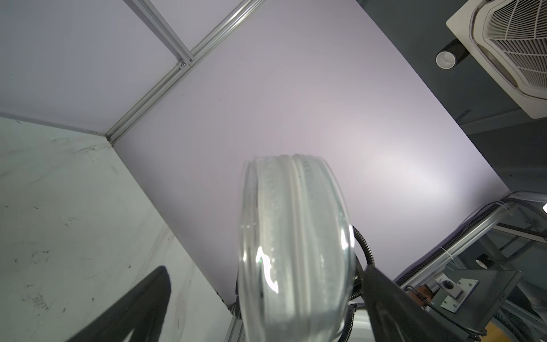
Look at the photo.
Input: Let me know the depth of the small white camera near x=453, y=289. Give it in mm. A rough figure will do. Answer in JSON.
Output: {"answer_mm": 595}
